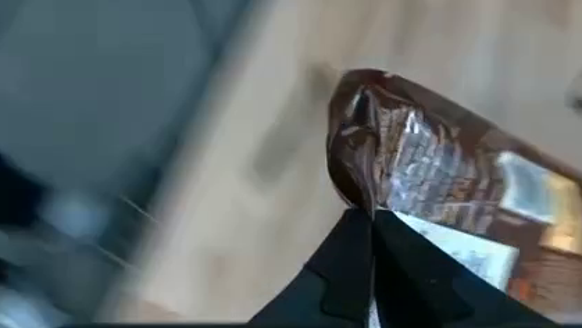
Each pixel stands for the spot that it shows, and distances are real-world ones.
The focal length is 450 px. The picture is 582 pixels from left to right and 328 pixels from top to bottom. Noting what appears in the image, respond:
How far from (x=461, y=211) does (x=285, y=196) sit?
0.890ft

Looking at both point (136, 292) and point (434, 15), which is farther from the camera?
point (434, 15)

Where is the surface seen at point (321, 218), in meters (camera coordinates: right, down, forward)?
(0.026, 0.045, 0.374)

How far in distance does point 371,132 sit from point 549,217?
0.07 meters

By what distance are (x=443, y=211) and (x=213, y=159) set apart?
1.029ft

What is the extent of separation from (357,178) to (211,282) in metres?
0.29

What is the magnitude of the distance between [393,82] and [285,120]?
297mm

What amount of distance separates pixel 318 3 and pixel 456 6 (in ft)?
0.46

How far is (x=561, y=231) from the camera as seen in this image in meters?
0.13

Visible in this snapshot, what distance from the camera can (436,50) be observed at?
420 millimetres

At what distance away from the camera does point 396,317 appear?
0.251 ft

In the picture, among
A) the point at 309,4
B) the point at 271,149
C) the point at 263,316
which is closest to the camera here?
the point at 263,316

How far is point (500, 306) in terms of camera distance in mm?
59

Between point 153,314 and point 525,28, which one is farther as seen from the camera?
point 525,28

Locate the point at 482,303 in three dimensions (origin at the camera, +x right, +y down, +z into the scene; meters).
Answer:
(0.026, 0.019, 0.060)

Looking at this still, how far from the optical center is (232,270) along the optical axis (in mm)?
369

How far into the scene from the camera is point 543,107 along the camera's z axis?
0.38 m

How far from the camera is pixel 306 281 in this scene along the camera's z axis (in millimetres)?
68

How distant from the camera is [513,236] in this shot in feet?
0.42

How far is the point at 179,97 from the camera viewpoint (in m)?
0.44

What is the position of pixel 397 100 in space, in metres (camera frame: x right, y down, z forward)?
(0.029, -0.017, 0.119)

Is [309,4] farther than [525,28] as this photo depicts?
Yes

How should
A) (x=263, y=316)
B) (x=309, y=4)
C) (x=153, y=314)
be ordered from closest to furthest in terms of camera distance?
(x=263, y=316)
(x=153, y=314)
(x=309, y=4)
